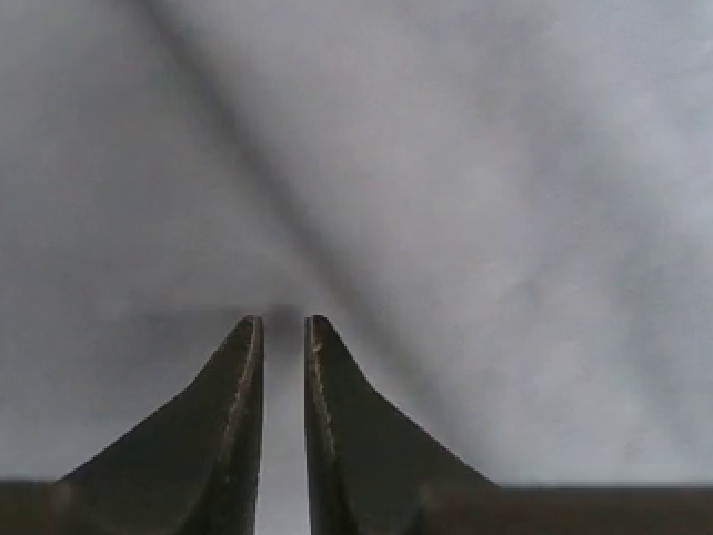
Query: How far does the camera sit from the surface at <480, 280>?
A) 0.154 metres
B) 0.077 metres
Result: A
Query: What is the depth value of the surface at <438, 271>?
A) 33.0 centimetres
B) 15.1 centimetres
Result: B
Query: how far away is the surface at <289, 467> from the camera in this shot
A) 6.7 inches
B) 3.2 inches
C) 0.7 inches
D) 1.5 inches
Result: A
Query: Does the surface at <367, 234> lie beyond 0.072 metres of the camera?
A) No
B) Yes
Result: B
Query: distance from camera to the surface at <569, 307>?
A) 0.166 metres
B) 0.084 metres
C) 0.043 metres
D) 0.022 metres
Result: A
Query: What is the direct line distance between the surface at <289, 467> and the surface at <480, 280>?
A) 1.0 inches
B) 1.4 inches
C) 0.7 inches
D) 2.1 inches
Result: D
